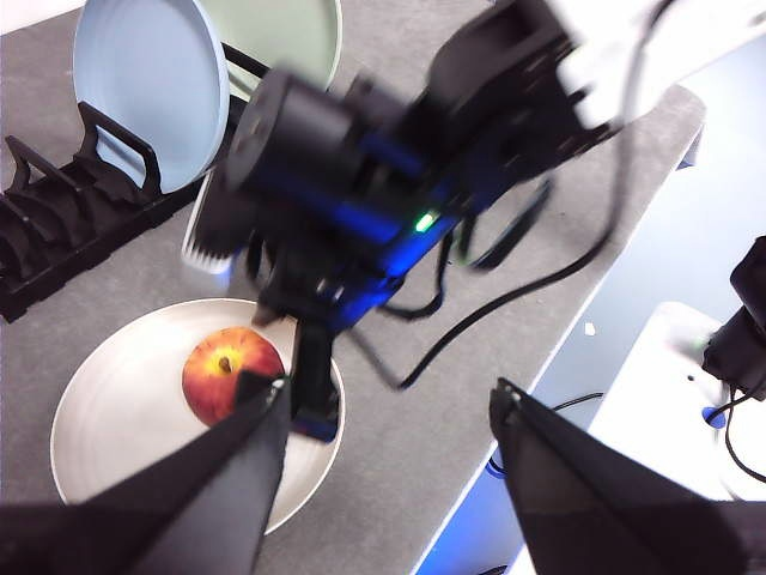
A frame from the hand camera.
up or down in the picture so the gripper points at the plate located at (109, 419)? down
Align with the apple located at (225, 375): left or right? left
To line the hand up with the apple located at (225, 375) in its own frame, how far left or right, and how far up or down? 11.3 cm to the left, 11.4 cm down
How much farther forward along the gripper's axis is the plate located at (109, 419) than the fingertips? roughly 22.9 cm
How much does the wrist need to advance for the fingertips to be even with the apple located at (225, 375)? roughly 21.3 cm
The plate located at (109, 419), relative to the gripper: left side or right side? left
